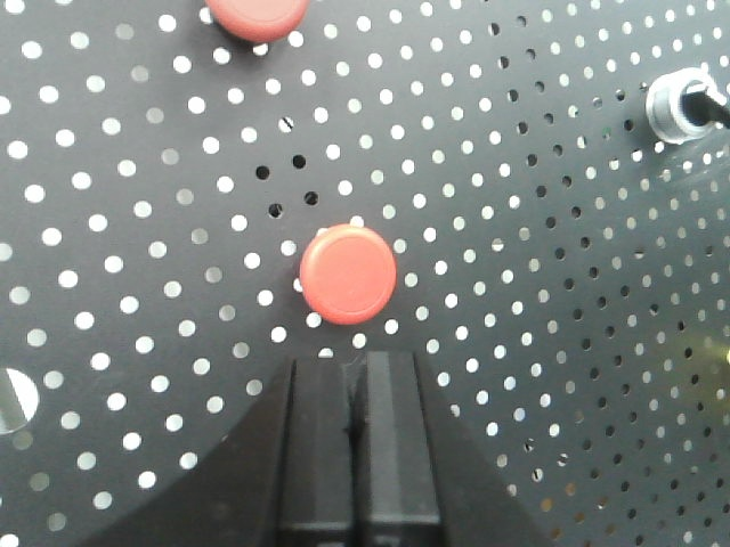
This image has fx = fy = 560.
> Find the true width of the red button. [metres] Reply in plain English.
The width across the red button works out to 0.039 m.
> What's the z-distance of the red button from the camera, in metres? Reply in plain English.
The camera's distance to the red button comes out to 0.221 m.
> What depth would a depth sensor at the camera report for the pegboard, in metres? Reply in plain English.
The depth of the pegboard is 0.215 m.
